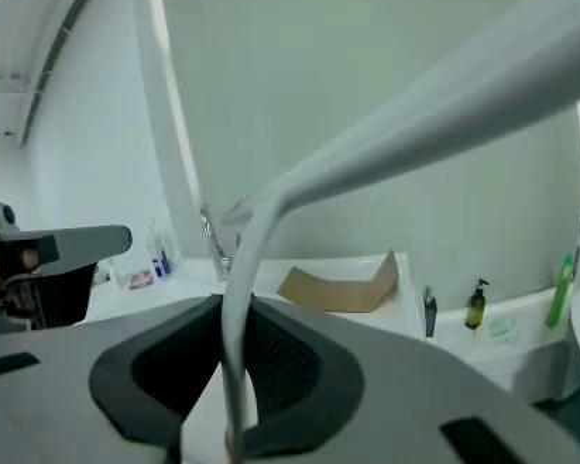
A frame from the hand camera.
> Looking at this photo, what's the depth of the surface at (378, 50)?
About 528 millimeters.
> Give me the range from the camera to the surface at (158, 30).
About 648 millimeters.
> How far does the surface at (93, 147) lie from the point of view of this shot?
About 873 millimeters.
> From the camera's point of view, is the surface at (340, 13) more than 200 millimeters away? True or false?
True.
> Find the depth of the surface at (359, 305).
About 467 millimeters.
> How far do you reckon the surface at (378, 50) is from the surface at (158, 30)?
About 1091 millimeters.
